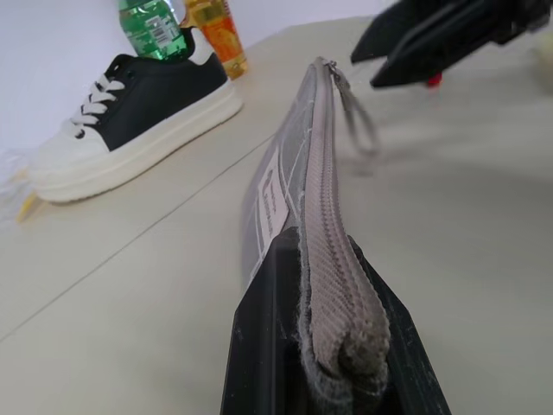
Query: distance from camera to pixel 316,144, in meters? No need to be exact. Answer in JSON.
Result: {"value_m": 0.10}
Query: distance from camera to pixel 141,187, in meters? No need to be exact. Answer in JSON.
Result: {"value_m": 0.36}
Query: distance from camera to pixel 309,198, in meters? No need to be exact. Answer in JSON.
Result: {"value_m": 0.08}
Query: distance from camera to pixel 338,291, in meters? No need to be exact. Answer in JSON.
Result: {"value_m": 0.06}
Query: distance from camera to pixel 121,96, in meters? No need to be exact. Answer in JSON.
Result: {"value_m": 0.36}
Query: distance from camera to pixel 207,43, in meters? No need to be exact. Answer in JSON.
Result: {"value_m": 0.42}
